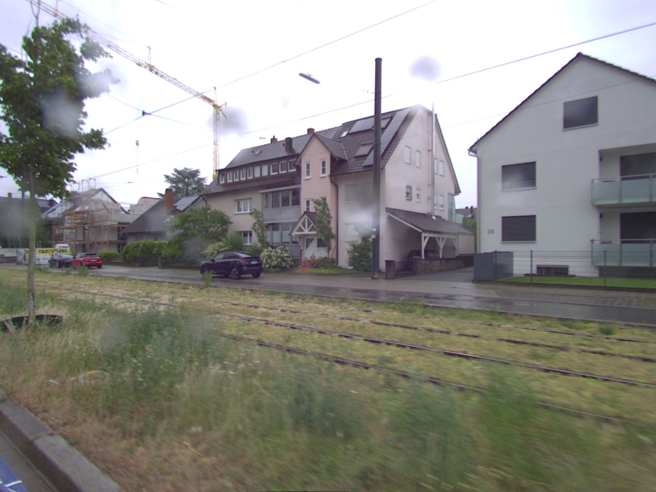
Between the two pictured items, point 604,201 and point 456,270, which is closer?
point 604,201

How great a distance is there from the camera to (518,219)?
75.3 ft

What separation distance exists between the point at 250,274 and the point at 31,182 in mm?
16166

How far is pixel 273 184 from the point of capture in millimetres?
33145

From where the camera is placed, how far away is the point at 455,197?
123 feet

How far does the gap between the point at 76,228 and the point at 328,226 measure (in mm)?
42569

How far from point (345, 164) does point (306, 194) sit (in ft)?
11.8

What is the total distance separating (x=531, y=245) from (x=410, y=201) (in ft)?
31.7

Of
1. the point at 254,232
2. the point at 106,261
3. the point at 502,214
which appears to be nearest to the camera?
the point at 502,214

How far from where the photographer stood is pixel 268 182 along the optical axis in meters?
33.8

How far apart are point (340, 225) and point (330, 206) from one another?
1.50 meters

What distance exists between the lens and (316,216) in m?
29.9

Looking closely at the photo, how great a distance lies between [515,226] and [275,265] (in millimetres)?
14482

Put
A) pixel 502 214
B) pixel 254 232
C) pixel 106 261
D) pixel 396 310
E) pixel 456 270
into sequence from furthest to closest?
1. pixel 106 261
2. pixel 254 232
3. pixel 456 270
4. pixel 502 214
5. pixel 396 310

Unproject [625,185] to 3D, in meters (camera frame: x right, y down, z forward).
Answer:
(13.60, -2.69, 19.57)

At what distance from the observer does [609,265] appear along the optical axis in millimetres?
19981

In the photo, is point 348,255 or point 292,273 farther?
point 348,255

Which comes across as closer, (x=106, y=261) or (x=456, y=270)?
(x=456, y=270)

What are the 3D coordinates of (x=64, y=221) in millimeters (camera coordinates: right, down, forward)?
(-36245, -3294, 54282)

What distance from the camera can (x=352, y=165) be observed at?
28.9 meters

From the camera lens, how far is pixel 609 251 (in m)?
19.9

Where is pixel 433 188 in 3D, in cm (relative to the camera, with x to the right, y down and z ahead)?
(819, -437, 3241)

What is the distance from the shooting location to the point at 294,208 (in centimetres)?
3129
